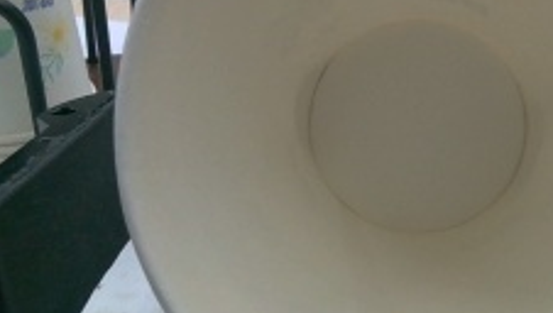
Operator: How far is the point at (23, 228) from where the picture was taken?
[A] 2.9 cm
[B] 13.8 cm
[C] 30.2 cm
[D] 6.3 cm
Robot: [D]
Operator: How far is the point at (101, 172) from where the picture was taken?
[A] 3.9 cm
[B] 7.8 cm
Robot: [B]
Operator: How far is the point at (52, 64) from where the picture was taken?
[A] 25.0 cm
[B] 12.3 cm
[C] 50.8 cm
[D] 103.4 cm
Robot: [A]
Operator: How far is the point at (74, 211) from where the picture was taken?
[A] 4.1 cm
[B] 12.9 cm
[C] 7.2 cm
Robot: [C]
